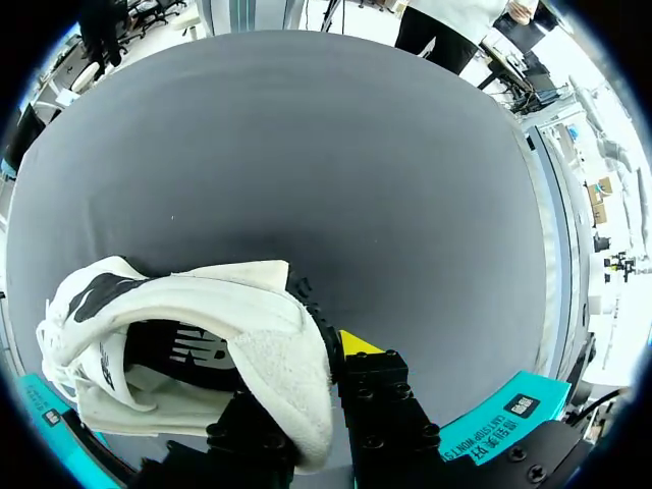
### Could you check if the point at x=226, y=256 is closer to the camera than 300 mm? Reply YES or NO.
YES

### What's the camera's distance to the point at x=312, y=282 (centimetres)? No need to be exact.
18 cm

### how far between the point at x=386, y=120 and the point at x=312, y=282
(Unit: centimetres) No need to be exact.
21 cm

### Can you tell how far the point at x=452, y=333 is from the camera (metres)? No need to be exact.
0.21 m

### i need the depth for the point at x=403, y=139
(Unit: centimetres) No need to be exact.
22 cm

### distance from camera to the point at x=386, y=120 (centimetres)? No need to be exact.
22 cm

